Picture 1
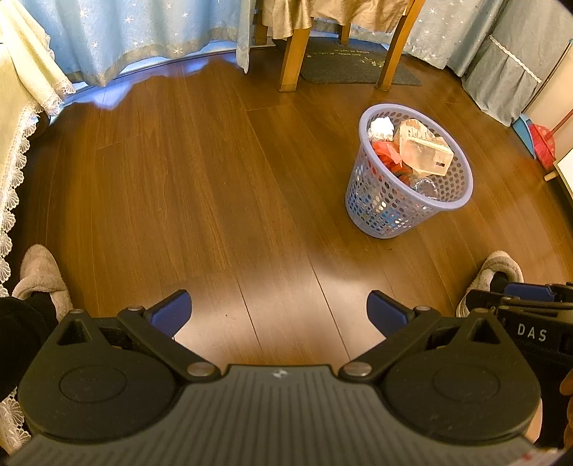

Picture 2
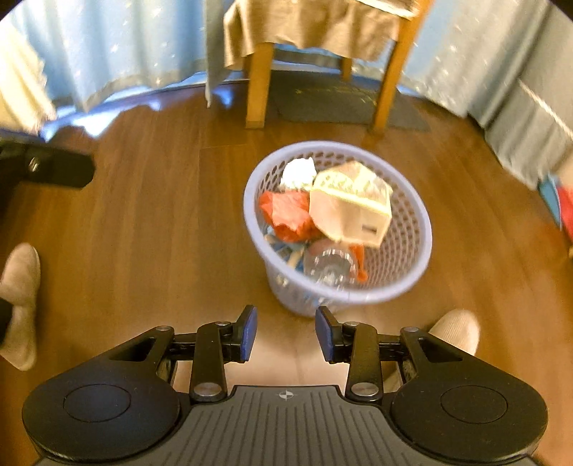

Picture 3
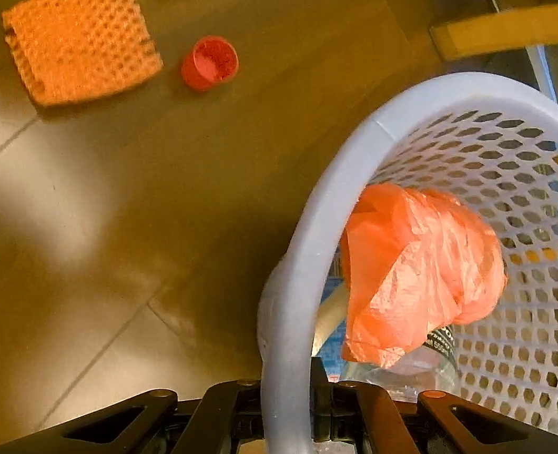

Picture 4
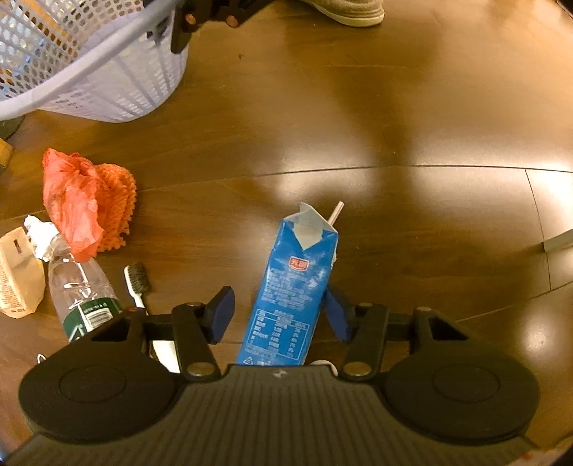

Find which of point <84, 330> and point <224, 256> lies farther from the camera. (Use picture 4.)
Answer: point <224, 256>
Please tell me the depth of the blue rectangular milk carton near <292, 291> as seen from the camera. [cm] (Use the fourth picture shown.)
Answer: about 15cm
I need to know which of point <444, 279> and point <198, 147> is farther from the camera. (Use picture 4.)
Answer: point <198, 147>
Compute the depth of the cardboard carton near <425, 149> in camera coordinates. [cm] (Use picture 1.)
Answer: about 40cm
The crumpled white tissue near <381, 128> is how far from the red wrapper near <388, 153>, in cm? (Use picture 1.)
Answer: about 5cm
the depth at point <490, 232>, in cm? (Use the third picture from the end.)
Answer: about 70cm
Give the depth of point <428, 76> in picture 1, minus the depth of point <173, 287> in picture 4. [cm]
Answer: 81cm
